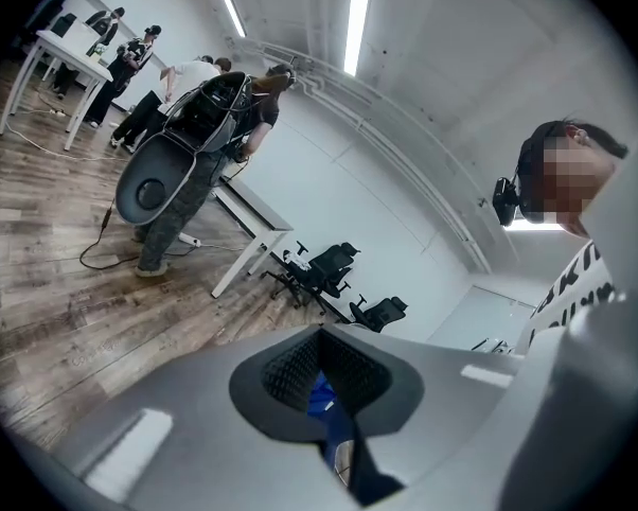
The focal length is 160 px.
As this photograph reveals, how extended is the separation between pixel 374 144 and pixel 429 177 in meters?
1.308

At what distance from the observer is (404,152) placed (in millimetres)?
2465

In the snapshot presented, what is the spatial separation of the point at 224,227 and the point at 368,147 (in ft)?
9.657

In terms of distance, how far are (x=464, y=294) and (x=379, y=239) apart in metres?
2.359

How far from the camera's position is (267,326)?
1331mm

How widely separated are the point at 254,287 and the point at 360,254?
72.14 inches

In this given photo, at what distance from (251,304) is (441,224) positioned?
353.5cm

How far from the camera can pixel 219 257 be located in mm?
1567

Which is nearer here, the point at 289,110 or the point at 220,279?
the point at 220,279

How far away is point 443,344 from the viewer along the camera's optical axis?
2.277m

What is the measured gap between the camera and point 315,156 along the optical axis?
262.8 cm

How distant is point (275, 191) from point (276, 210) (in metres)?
0.355

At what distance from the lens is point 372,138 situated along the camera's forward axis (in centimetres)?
214.3

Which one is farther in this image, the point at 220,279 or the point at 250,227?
the point at 250,227

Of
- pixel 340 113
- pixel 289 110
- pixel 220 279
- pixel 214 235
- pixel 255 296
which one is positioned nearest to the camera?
pixel 220 279

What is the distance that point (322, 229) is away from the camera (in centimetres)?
272.8

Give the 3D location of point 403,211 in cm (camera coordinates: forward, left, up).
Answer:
(270.7, -157.6, 80.8)

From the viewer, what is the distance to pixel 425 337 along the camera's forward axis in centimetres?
274.8

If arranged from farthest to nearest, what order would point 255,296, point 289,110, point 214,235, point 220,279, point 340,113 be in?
1. point 289,110
2. point 340,113
3. point 214,235
4. point 255,296
5. point 220,279

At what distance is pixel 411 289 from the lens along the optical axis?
2765mm

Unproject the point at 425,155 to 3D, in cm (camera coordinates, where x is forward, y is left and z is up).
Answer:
(225.2, -193.5, 178.5)

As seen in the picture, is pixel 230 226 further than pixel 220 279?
Yes

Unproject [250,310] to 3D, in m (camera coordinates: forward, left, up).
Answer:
(1.327, 0.603, -0.490)
